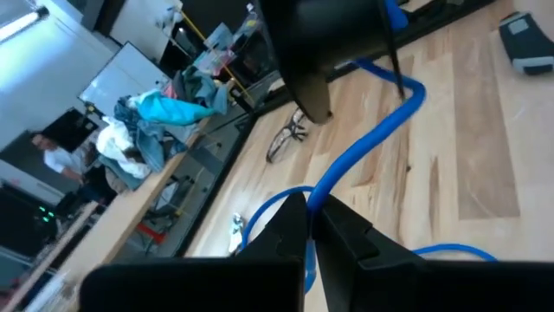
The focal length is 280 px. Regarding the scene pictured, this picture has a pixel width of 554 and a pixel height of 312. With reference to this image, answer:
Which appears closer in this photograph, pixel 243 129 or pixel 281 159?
pixel 281 159

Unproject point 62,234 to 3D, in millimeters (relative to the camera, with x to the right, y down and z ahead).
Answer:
(-2079, 726, 2654)

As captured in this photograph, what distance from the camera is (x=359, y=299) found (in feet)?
0.186

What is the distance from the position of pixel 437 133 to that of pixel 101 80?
481.9cm

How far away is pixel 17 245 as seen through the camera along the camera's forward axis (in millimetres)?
2705

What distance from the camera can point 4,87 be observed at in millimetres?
3471

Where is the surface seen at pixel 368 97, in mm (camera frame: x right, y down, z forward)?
(152, -104, 478)

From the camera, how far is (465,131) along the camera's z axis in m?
0.304

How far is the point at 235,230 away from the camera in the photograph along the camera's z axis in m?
0.476

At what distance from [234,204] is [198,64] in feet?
7.242

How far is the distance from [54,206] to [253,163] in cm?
330.3

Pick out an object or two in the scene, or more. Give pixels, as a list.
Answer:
- blue strand (322,192)

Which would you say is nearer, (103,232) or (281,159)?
(281,159)

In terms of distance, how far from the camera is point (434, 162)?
1.006 ft

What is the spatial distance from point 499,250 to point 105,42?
17.648 ft

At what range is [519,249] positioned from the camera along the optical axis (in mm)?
207

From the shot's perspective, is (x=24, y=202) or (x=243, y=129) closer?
(x=243, y=129)

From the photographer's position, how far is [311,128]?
0.547m
